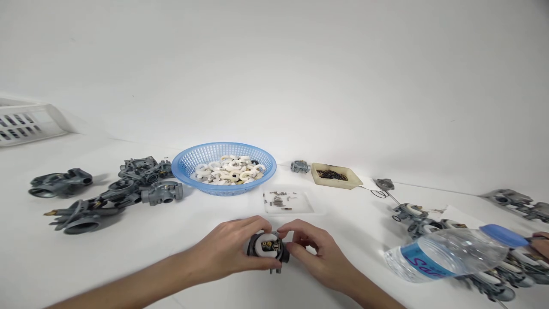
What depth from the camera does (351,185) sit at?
0.50m

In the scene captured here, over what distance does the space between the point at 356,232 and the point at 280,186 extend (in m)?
0.25

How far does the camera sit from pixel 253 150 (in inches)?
20.02

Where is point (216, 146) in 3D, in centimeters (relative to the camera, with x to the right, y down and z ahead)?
(-21.2, -3.5, 48.9)

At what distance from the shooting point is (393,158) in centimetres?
83.1

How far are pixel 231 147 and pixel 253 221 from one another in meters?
0.37

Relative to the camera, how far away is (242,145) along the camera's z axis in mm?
515

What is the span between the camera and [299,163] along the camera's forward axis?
54.0 cm

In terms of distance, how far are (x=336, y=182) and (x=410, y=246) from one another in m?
0.25

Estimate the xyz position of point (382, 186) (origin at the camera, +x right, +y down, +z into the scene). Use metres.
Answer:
(0.463, 0.182, 0.566)

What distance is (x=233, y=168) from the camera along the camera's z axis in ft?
1.37

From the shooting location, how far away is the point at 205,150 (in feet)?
1.52

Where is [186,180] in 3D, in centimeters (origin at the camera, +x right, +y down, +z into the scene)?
(-19.5, 8.1, 29.8)

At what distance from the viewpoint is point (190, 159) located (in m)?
0.41

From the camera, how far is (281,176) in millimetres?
508

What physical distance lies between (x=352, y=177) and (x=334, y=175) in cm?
7.3
